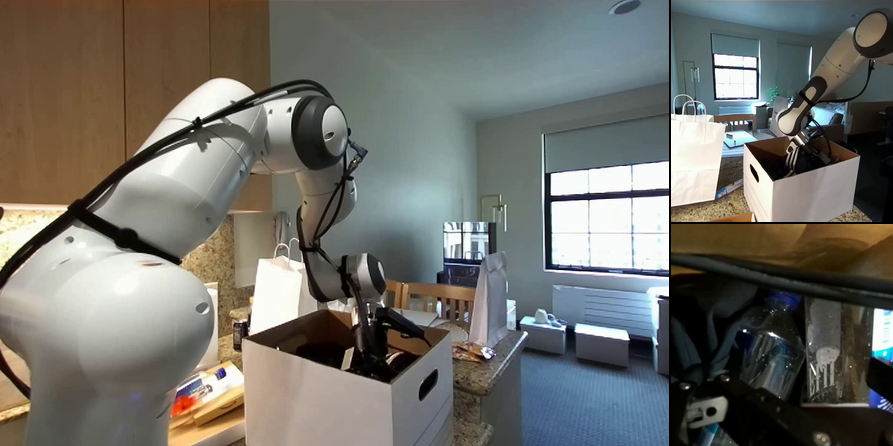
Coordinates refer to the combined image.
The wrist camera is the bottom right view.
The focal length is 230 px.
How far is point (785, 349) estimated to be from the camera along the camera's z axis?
0.552ft

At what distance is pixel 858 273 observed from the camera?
0.643 feet

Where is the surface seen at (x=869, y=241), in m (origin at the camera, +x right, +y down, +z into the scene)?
(0.064, -0.068, 0.170)

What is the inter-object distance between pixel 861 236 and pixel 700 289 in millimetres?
112

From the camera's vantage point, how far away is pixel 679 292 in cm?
13.5

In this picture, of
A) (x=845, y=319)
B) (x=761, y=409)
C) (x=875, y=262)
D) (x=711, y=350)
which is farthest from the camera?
(x=875, y=262)

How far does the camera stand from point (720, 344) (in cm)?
14.4

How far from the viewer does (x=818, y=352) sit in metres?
0.17

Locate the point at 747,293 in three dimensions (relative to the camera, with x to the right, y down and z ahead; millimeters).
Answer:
(-25, -31, 164)

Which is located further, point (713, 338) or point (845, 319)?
point (845, 319)

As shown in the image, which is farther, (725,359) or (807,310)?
(807,310)

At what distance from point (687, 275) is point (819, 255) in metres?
0.09

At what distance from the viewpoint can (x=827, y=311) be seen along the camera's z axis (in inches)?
6.61

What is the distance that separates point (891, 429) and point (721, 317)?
11.4 cm

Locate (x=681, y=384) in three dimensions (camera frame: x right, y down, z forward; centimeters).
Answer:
(-4.8, 2.4, 10.4)

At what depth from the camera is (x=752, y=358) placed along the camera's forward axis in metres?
0.15

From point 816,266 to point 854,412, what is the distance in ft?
0.42

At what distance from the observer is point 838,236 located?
14.3cm

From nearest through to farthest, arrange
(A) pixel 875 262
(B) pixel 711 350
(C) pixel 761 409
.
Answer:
(C) pixel 761 409 → (B) pixel 711 350 → (A) pixel 875 262

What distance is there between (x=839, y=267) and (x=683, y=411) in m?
0.17

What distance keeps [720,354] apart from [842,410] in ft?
0.26

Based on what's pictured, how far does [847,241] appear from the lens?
0.511 feet
